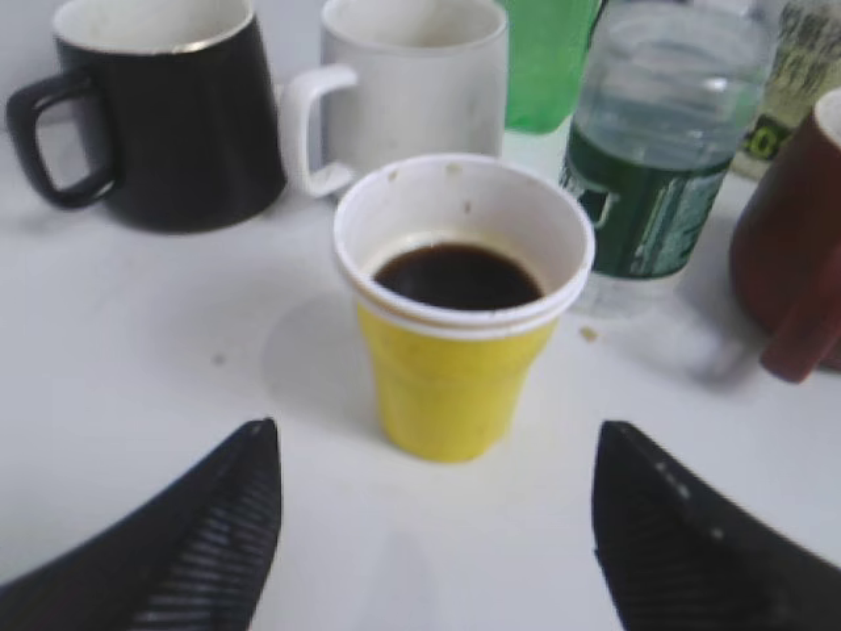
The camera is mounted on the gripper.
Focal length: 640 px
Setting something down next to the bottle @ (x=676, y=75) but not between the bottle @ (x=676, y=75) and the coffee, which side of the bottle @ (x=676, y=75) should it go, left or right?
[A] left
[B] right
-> [B] right
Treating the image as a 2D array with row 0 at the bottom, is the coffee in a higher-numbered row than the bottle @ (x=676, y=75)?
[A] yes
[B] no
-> [B] no
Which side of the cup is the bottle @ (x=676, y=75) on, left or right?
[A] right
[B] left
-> [A] right
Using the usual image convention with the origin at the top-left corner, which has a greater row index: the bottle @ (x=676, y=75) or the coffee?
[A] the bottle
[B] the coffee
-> [B] the coffee
